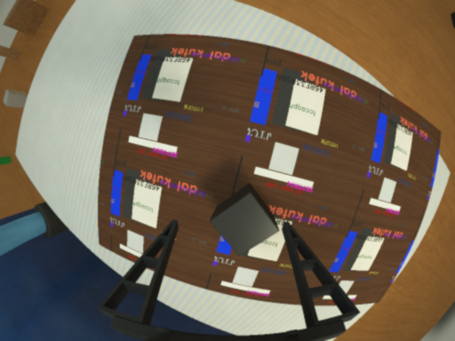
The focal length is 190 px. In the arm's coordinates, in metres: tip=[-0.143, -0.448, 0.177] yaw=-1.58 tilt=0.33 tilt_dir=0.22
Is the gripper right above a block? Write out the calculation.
Block: at (244, 220)
Going straight down, the gripper lands at: (239, 184)
Offset right in the picture ≈ 0.008 m
Offset up in the picture ≈ -0.028 m
Picture right, in the arm's axes = (cos(yaw), sin(yaw)) = (cos(-1.58), sin(-1.58)) = (-0.009, -1.000)
Picture up, in the arm's axes = (-sin(yaw), cos(yaw)) = (1.000, -0.009)
Move = offset right · picture right + offset up · picture up = 0.008 · (-0.009, -1.000) + (-0.028) · (1.000, -0.009) = (-0.028, -0.008) m
Target = tip + move = (-0.143, -0.448) + (-0.028, -0.008) = (-0.171, -0.456) m
Distance to move = √((-0.028)² + (-0.008)²) = 0.029 m
Lined up (within 0.02 m)? 0.029 ≥ 0.02, so no
